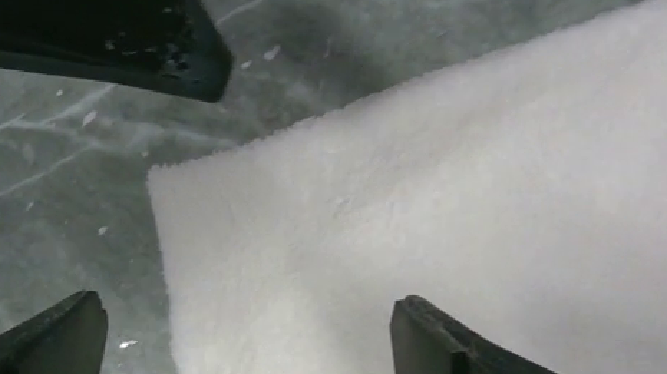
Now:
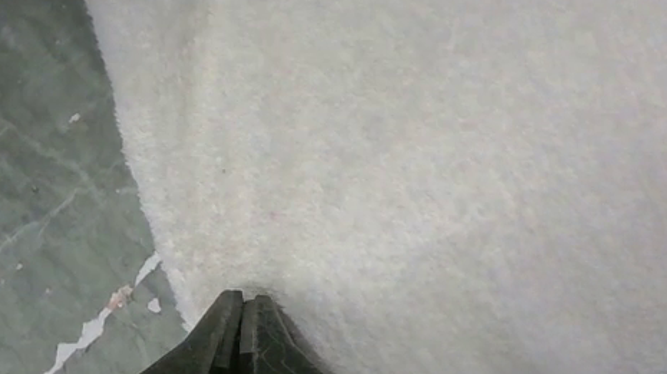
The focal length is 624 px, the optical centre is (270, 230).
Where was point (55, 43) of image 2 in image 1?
[120, 285]
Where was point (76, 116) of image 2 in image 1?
[132, 342]
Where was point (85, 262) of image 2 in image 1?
out of view
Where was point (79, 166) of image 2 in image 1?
out of view
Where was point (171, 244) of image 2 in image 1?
out of view
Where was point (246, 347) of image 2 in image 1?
on the gripper
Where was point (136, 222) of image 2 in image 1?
out of view
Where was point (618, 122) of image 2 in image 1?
out of view
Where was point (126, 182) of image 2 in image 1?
out of view
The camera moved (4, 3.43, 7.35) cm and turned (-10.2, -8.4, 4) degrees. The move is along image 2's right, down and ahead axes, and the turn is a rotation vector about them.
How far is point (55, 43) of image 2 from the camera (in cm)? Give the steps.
Match in image 1: (120, 285)
Lens distortion: small
Corrected for the turn = (120, 285) rotated by (10.2, 8.4, -4) degrees = (215, 180)
Shift in x = 215 − 55 = 160 px
Pixels from centre = 215 − 270 = -55 px
Depth = (focal length × move right − pixels from centre × move ahead) / shift = (624 × 4 − (-55) × 7.35) / 160 = (2496 − (-404.25)) / 160 = 2900.25 / 160 = 18.1 cm
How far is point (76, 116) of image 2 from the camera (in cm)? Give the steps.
Match in image 1: (132, 342)
Lens distortion: small
Corrected for the turn = (132, 342) rotated by (10.2, 8.4, -4) degrees = (231, 234)
Shift in x = 231 − 76 = 155 px
Pixels from centre = 231 − 270 = -39 px
Depth = (focal length × move right − pixels from centre × move ahead) / shift = (624 × 4 − (-39) × 7.35) / 155 = (2496 − (-286.65)) / 155 = 2782.65 / 155 = 18.0 cm
